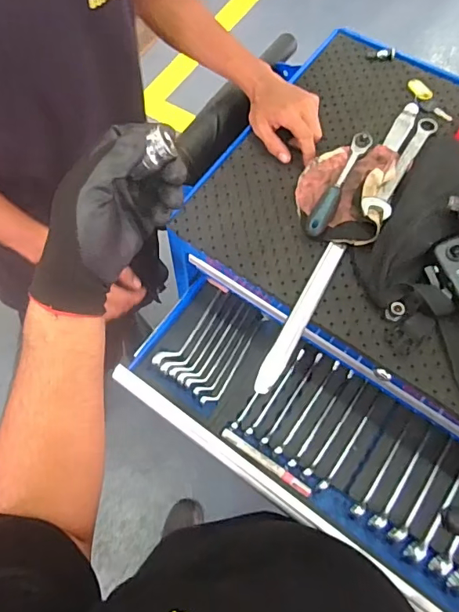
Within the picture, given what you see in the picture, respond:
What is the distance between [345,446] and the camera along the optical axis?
2.264ft

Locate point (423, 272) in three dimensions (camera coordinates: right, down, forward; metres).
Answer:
(0.230, -0.042, 0.593)

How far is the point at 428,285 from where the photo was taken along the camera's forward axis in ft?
1.927

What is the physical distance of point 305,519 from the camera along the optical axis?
61.0cm

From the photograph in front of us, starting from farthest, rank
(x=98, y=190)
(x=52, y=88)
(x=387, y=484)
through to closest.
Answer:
(x=387, y=484), (x=52, y=88), (x=98, y=190)

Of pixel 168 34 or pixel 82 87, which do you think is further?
pixel 168 34

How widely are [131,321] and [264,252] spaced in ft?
3.112

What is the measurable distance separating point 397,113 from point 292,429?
1.584ft

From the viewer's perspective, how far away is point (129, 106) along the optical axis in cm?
66.4

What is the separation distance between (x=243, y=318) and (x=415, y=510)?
34.8 cm

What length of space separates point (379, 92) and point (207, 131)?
0.872 feet

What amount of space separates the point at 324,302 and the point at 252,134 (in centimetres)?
27.6

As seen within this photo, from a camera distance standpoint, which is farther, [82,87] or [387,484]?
[387,484]

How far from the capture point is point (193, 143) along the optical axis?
0.732 meters

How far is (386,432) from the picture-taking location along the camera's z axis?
27.37 inches

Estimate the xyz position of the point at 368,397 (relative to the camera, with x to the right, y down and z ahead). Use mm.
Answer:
(196, 130, 706)

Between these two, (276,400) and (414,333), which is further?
(276,400)

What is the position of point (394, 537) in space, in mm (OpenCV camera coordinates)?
(213, 302, 655)

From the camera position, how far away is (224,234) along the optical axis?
634 millimetres

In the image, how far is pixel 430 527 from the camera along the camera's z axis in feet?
2.153

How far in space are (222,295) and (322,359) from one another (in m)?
0.183

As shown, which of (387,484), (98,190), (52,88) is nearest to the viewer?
(98,190)

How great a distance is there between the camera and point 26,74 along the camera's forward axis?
1.735 ft
